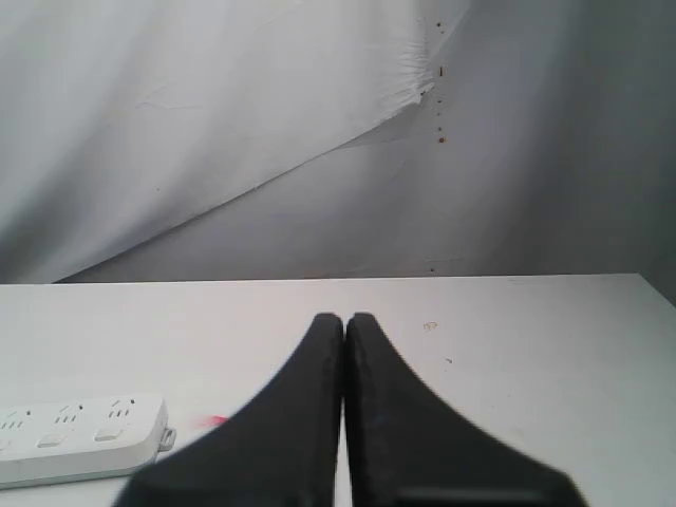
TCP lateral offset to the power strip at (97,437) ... Left by 18.0 cm
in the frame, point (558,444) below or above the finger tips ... Below
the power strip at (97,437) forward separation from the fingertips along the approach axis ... 21.9 cm
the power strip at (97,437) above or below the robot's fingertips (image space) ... Below
